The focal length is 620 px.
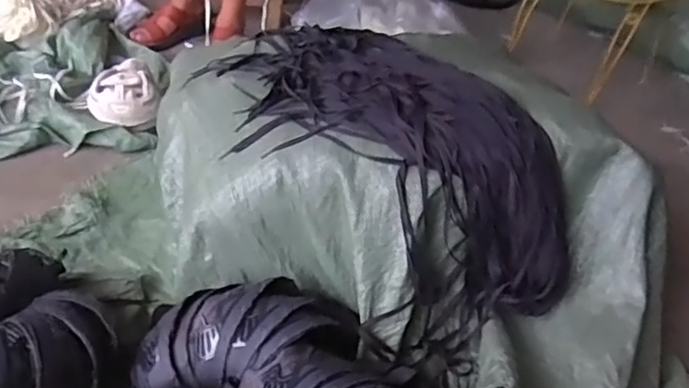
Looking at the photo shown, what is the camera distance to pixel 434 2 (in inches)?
74.56

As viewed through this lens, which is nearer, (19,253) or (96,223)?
(19,253)

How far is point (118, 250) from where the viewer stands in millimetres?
1086

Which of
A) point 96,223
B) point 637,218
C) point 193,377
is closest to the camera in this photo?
point 193,377

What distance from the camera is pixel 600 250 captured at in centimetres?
103.0

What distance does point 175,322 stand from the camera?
0.817 m

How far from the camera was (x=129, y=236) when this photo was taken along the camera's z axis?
1.116m

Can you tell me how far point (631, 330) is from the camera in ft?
3.148

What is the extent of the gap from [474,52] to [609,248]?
464 mm

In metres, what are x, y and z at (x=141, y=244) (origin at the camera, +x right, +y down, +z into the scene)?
(-0.362, 0.089, 1.107)

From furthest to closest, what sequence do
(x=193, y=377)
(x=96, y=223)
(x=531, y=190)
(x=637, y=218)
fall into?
(x=96, y=223) → (x=637, y=218) → (x=531, y=190) → (x=193, y=377)

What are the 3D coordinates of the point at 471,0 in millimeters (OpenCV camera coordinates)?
(569, -865, 2782)

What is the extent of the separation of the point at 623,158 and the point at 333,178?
0.491 meters

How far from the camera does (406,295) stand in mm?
898

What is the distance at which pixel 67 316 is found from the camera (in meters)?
0.790

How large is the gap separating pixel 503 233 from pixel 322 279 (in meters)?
0.285

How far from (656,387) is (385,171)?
57.8 cm

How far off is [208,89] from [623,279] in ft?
2.391

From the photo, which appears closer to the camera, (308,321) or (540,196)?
(308,321)

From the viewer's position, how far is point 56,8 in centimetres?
168.6

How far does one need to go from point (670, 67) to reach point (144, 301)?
7.129ft

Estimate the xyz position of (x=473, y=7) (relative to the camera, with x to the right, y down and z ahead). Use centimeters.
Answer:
(58.2, -83.9, 280.6)
